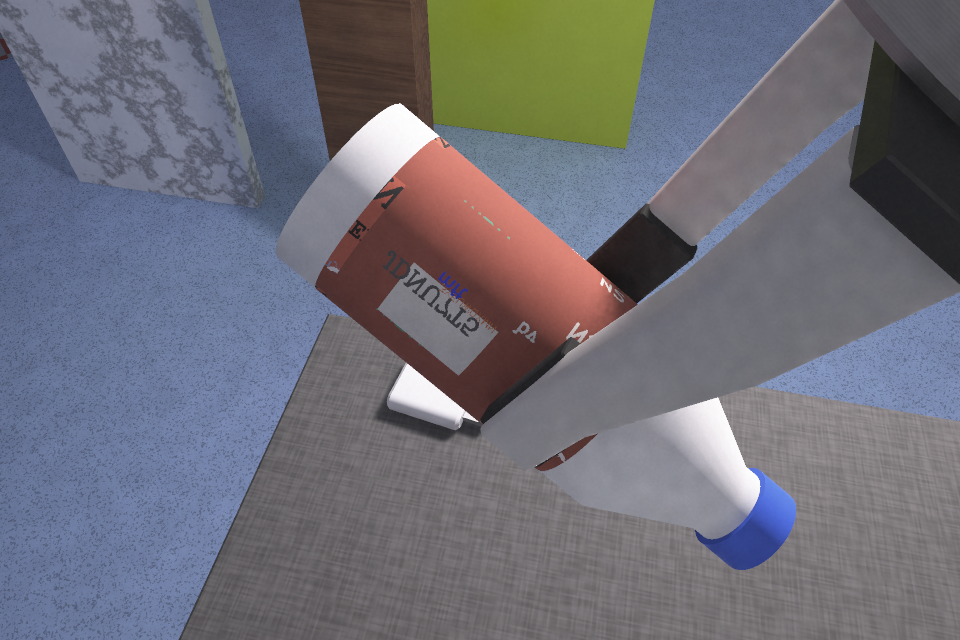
The point at (428,229): less than 8.3 centimeters from camera? Return a boolean.
false
Find the distance between the bottle located at (503,315) and the camera.
It's 20 centimeters away.
whether the point at (958,447) is farther from the viewer than the point at (649,446)
Return a boolean.
true
For this image, determine the depth of the point at (378,99).
Depth: 129 centimeters.
Please report the distance between the lens and the point at (133,11).
Estimated at 150 centimeters.
As seen in the photo, which lies farther from the camera: the point at (839,120) or the point at (585,494)?
The point at (839,120) is deeper.
How far is the point at (133,11) located from the bottle located at (503,315)?
About 162 centimeters.
